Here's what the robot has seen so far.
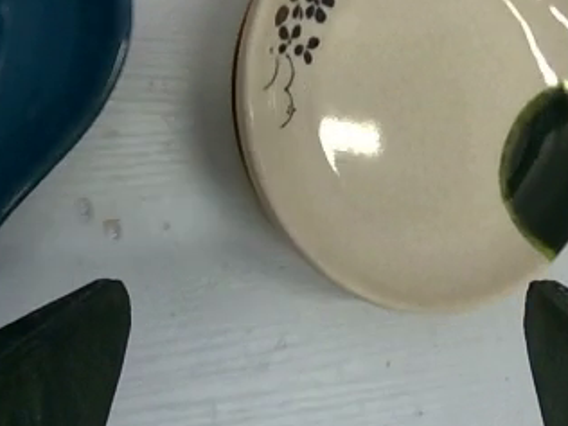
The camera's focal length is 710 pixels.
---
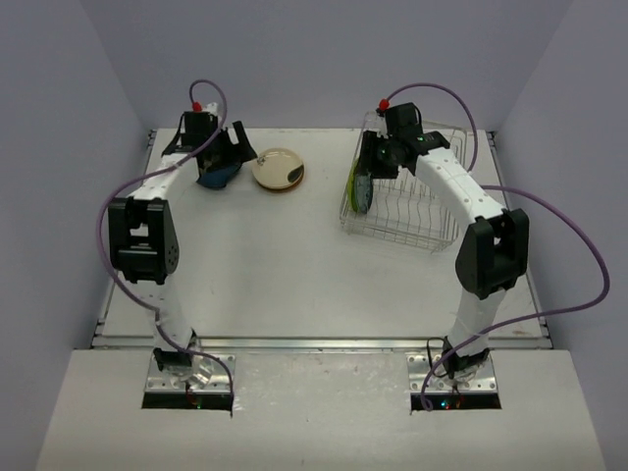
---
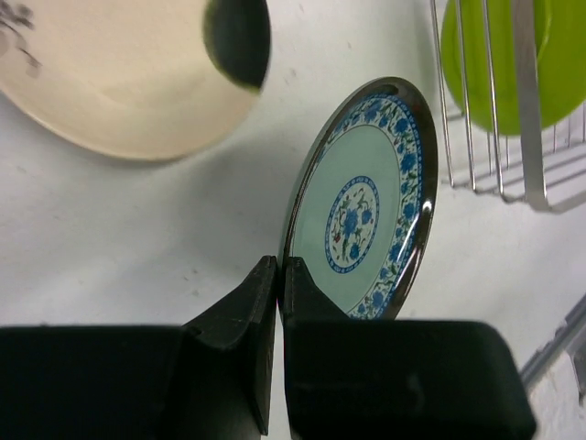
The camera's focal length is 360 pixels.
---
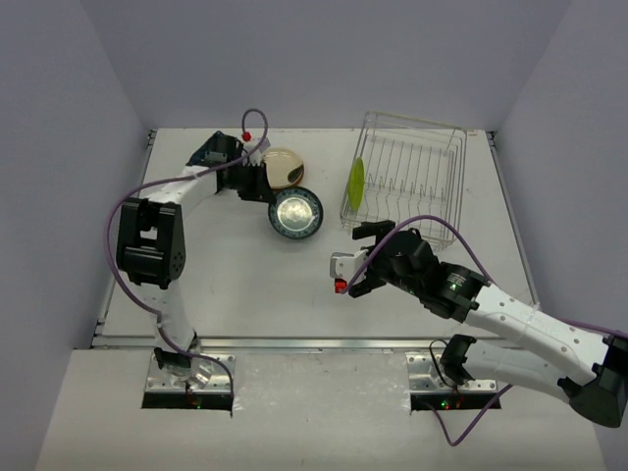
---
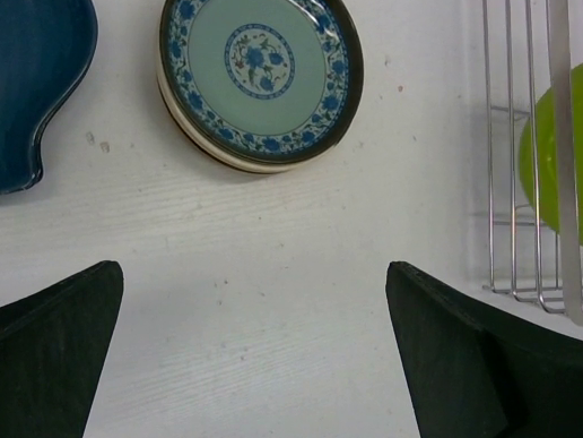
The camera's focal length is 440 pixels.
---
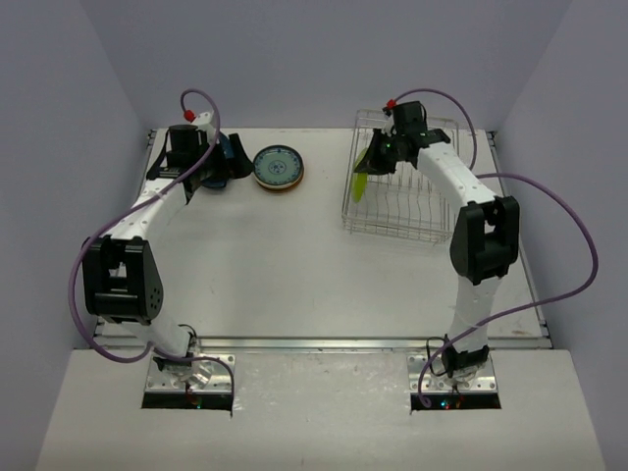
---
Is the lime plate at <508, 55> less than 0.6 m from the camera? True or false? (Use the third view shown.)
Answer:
True
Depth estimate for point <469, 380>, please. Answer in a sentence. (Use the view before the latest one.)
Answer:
It's 0.09 m away.
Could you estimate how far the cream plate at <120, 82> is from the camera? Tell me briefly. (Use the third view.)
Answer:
Roughly 0.20 m from the viewpoint.
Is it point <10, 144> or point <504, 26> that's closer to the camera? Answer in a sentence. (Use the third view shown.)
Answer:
Point <10, 144> is closer to the camera.
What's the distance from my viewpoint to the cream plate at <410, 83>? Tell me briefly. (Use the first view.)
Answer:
Close to 0.25 m.
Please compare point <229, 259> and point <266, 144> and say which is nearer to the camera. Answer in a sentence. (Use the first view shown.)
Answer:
Point <266, 144> is closest.
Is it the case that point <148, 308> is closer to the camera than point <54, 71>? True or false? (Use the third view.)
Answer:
False
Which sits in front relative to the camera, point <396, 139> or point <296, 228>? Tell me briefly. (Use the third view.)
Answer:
Point <296, 228>, I think.
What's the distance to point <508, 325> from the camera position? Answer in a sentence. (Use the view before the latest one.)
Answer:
Its depth is about 0.09 m.
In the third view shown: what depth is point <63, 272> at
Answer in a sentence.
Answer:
It's about 0.22 m away.
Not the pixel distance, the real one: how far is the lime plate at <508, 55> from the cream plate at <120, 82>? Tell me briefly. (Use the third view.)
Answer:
Around 0.26 m.
